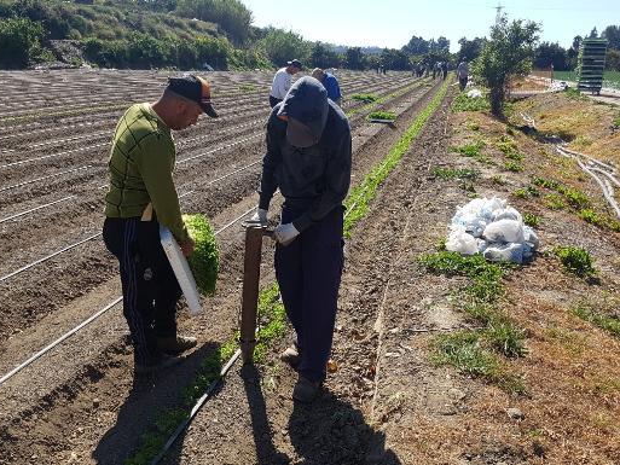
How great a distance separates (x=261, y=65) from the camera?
223 ft

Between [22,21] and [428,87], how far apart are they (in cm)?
2754

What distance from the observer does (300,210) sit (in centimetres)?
376

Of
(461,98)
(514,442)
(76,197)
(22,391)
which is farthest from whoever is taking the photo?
(461,98)

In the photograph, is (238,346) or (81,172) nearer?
(238,346)

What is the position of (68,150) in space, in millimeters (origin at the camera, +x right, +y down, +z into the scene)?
(-5009, -1704, 12293)

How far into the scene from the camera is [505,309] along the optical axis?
5.09 metres

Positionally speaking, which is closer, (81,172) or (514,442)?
(514,442)

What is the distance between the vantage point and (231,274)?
21.6ft

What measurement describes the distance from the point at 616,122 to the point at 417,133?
5717mm

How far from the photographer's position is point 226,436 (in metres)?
3.75

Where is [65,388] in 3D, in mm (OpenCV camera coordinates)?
(-1733, 1107, 4211)

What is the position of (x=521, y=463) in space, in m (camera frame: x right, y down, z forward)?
(1.10, 1.20, 3.19)

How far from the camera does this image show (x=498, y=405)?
3676 mm

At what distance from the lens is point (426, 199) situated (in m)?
9.39

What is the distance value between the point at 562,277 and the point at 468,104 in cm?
2020

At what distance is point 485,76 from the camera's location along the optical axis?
2364cm

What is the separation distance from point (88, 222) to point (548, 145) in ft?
48.2

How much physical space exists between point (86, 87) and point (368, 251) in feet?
76.0

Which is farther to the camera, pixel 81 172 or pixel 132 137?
pixel 81 172

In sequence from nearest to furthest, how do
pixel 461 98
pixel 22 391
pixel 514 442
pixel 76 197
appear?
pixel 514 442 → pixel 22 391 → pixel 76 197 → pixel 461 98

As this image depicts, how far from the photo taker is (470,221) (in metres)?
6.81

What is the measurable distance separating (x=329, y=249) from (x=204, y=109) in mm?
1184
